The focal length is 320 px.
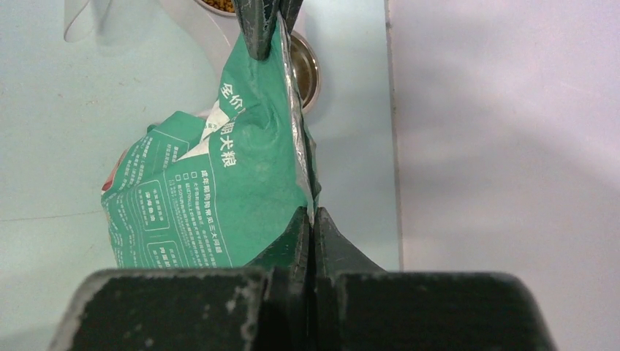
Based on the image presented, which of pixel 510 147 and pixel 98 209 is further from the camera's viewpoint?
pixel 510 147

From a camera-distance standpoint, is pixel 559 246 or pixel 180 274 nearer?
pixel 180 274

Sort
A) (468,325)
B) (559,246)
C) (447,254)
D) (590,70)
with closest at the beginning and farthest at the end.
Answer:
(468,325) < (590,70) < (559,246) < (447,254)

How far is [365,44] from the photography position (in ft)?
2.039

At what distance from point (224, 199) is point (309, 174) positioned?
0.194ft

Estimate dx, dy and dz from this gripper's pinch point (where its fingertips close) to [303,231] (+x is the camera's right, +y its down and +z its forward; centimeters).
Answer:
(-0.2, 0.1, -4.0)

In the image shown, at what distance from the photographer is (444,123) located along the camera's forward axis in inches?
23.33

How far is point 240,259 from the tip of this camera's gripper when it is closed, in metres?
0.050

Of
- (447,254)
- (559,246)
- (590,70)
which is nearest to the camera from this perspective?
(590,70)

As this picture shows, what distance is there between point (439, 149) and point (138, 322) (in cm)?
63.3

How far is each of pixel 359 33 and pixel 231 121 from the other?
20.47 inches

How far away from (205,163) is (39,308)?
0.332 meters

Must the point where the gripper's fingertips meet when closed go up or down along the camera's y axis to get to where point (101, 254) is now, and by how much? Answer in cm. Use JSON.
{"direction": "down", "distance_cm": 7.7}

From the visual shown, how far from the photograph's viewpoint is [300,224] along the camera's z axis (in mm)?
119

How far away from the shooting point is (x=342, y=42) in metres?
0.587

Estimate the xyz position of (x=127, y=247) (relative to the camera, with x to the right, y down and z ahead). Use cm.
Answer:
(-12.5, 4.8, 21.1)

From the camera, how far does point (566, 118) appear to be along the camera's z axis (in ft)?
1.452

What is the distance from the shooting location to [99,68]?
14.65 inches

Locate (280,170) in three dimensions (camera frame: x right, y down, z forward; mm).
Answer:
(-16, -3, 155)

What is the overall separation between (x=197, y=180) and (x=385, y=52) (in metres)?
0.588

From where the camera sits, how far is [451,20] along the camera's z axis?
565 mm

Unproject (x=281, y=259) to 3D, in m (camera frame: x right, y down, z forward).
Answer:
(-0.008, 0.023, 0.086)

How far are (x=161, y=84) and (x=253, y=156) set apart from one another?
319mm

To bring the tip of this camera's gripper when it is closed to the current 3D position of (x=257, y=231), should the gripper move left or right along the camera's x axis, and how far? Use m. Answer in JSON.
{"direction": "left", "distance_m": 0.028}

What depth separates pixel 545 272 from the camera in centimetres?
47.9

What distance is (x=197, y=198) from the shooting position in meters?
0.175

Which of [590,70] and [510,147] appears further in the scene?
[510,147]
